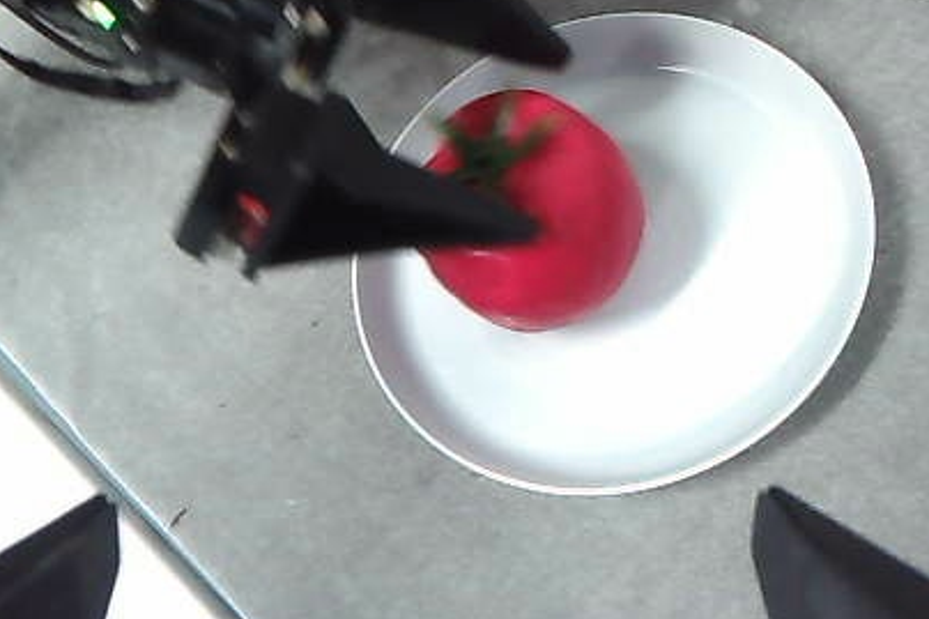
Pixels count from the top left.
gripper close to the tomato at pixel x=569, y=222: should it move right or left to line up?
Right
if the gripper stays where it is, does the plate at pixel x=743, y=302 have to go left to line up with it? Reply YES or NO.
YES
